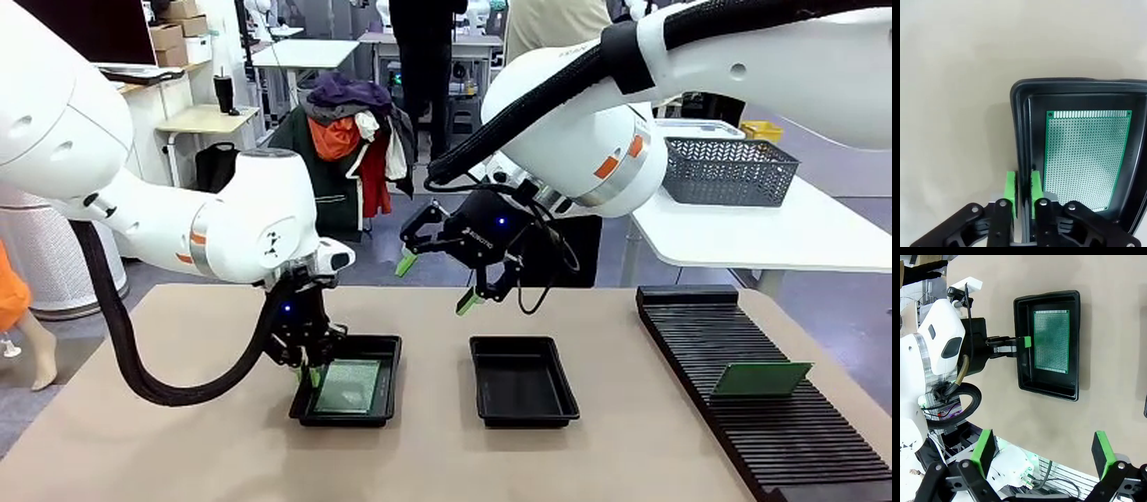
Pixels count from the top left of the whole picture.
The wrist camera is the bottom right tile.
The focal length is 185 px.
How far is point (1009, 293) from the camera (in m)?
0.376
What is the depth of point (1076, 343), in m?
0.296
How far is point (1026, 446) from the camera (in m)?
0.494
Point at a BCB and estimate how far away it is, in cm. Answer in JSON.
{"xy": [1052, 340], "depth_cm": 34.9}
